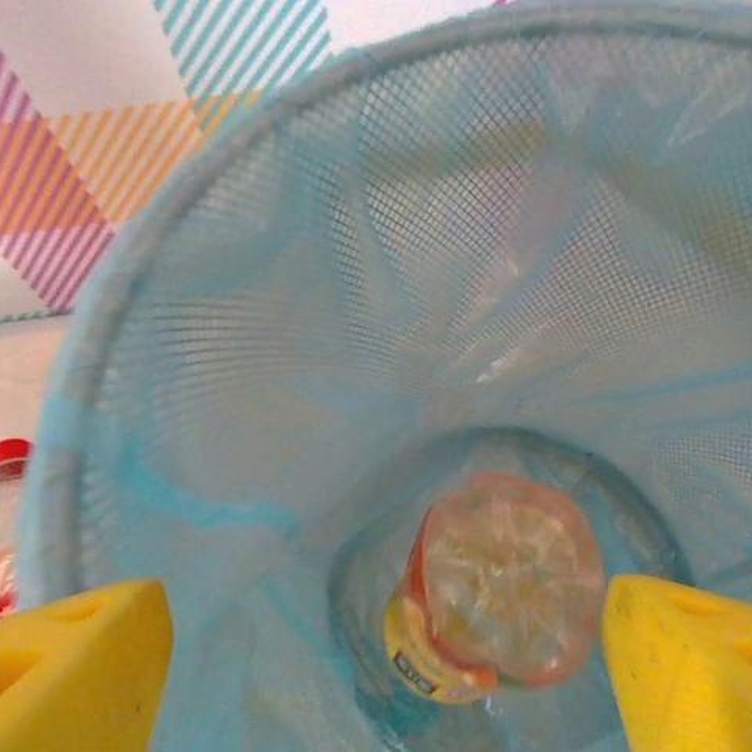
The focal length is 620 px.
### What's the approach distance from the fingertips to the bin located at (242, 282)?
To be level with the bin located at (242, 282), the gripper must still advance 105 millimetres.

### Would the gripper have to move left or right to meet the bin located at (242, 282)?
Relative to the end effector, the bin located at (242, 282) falls on the left.

